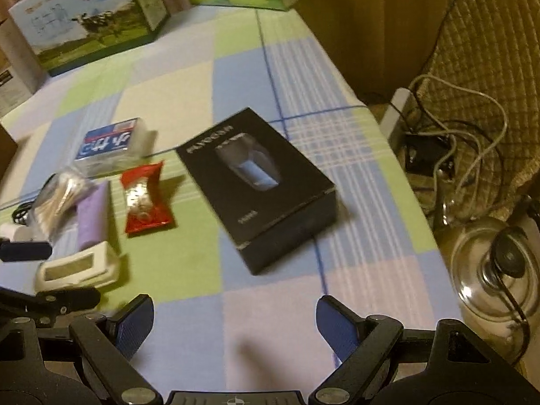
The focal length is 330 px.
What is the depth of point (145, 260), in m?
0.273
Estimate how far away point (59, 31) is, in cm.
49.7
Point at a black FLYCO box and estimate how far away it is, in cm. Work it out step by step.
Location: (271, 199)
Edges: (214, 211), (304, 156)
Apparent span = √((304 − 214)² + (211 − 156)²) = 105 px
Physical span ≈ 7.6 cm
Distance = focal length × physical span ÷ apparent span = 330 × 7.6 ÷ 105 = 23.9 cm
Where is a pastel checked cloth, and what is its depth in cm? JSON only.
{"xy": [229, 329], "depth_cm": 22.1}
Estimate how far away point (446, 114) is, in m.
0.649
